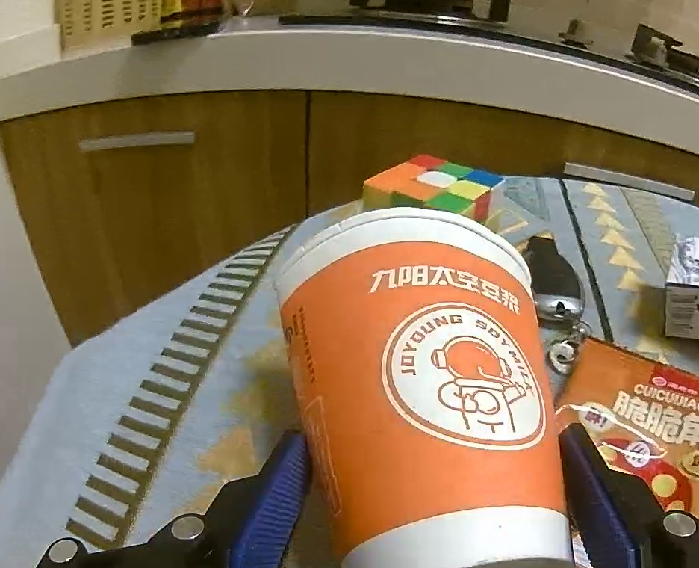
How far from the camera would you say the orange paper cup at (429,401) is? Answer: It's about 0.094 meters away.
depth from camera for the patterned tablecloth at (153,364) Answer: Looks like 0.205 meters.
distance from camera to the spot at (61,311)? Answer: Around 0.571 meters.
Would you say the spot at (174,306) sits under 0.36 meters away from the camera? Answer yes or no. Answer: Yes
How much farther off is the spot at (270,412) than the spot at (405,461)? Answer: The spot at (270,412) is 0.095 meters farther back.
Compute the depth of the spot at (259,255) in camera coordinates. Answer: 0.274 meters from the camera.
